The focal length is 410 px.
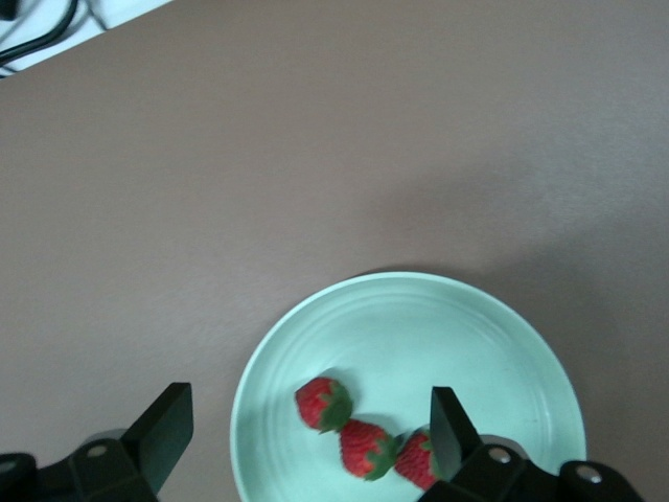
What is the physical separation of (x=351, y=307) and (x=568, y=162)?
0.522ft

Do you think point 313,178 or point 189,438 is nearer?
point 189,438

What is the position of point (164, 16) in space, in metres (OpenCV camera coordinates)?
(-0.118, -0.164, 0.274)

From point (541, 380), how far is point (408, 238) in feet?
0.365

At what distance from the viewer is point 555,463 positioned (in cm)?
22.7

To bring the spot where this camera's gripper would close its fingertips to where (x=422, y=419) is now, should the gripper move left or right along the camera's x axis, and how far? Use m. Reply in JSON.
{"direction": "right", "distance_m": 0.063}

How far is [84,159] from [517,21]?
11.80 inches

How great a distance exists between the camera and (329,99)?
0.857 feet

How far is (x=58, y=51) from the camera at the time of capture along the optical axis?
0.954 ft

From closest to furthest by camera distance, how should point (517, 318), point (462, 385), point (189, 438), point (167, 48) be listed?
point (189, 438) → point (517, 318) → point (462, 385) → point (167, 48)

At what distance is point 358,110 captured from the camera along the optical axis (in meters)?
0.259

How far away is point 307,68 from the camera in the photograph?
0.863 feet

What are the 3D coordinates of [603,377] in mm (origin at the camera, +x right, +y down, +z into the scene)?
(160, 73, 241)

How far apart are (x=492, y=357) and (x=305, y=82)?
0.208 metres

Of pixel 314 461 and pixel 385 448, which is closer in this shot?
pixel 385 448

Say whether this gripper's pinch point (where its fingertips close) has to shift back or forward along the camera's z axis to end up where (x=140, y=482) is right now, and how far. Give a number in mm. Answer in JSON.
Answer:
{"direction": "back", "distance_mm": 79}

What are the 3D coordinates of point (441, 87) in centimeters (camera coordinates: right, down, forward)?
(6.5, -10.6, 25.4)

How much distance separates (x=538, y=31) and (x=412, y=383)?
0.231m

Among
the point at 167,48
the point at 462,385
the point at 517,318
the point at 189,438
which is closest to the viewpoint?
the point at 189,438

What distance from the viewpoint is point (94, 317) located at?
276mm

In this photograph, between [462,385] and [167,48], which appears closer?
[462,385]

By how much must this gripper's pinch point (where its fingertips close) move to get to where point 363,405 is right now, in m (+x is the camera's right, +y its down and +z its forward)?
(0.026, 0.031, 0.089)

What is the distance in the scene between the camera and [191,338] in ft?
0.881

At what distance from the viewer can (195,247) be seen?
0.882ft

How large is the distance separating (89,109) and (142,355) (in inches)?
6.83

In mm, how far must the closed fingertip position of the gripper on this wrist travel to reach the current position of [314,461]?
113

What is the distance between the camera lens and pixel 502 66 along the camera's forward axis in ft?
0.821
